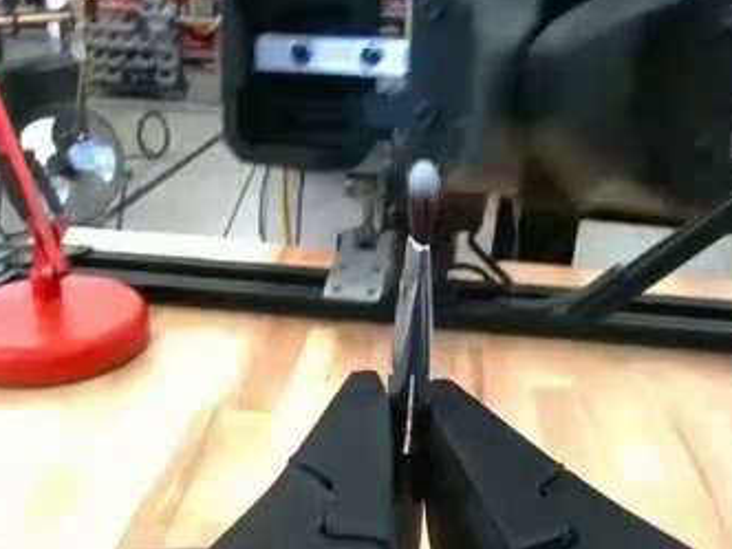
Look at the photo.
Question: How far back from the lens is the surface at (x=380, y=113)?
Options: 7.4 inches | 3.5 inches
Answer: 7.4 inches

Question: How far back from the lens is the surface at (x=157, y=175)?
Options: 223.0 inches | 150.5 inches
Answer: 150.5 inches

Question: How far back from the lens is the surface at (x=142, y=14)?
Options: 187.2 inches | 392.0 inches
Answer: 187.2 inches

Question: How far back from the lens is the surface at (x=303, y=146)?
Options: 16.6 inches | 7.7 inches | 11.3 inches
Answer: 7.7 inches

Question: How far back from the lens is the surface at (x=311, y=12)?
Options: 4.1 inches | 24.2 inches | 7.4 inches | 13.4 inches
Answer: 7.4 inches

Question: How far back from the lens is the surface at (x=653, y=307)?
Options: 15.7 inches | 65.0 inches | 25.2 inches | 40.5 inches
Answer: 25.2 inches

